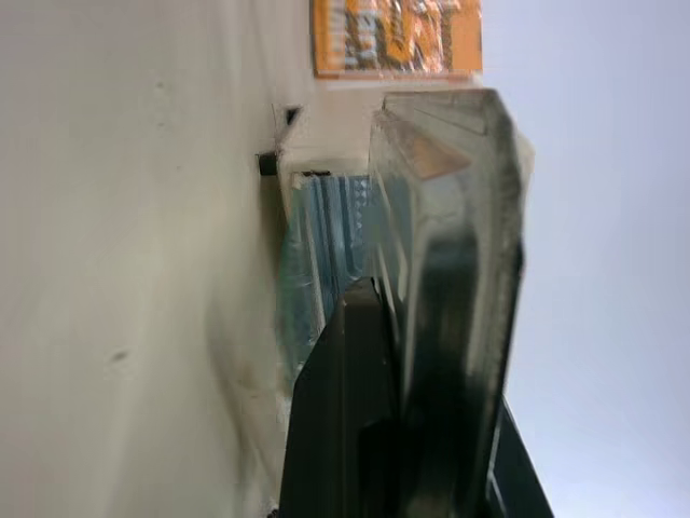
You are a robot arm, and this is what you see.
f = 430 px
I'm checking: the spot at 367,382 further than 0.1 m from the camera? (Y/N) N
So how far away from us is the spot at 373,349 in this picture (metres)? From the viewpoint of this photo, the spot at 373,349 is 0.066 m away.
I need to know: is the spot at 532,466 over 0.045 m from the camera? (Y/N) Y
